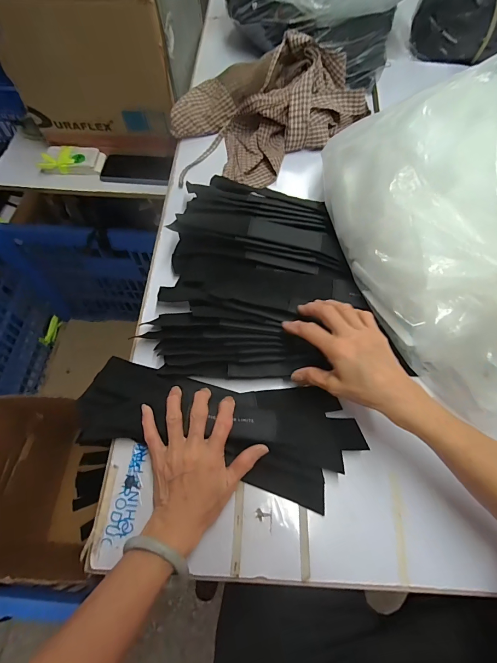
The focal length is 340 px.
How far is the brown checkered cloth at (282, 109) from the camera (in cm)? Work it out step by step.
Opposite edges: (179, 175), (346, 76)
Real size ≈ 35.2 cm
Size in pixels = √((346 − 179)² + (175 − 76)²) = 194 px
Depth = focal length × real size ÷ size in pixels = 340 × 35.2 ÷ 194 = 61.7 cm
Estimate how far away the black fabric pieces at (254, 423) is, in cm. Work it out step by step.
Opposite edges: (102, 369), (369, 449)
Real size ≈ 33.6 cm
Size in pixels = √((369 − 102)² + (449 − 369)²) = 279 px
Depth = focal length × real size ÷ size in pixels = 340 × 33.6 ÷ 279 = 40.9 cm
